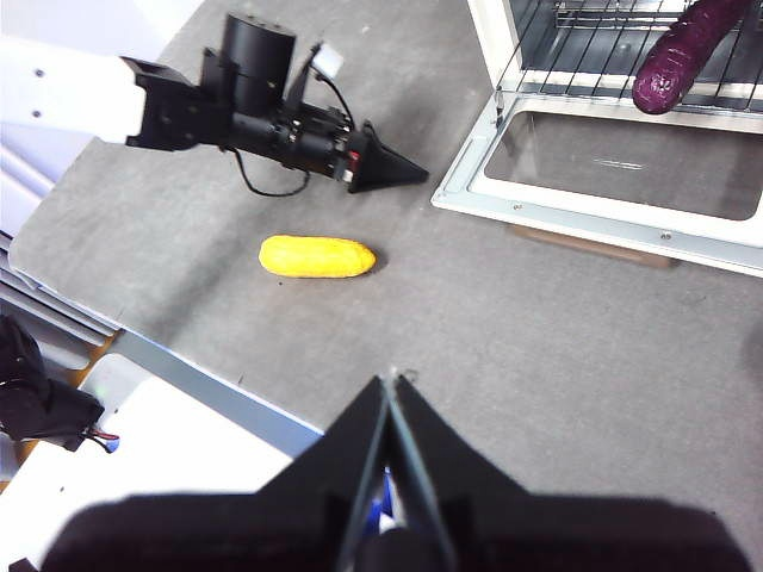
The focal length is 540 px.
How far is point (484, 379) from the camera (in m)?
0.456
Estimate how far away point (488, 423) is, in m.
0.438
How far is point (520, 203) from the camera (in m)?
0.490
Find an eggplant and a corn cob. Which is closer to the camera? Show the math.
Eggplant: pixel (682, 56), depth ≈ 38.7 cm
Corn cob: pixel (316, 255), depth ≈ 53.6 cm
Depths: 38.7 < 53.6
Closer to the camera: eggplant
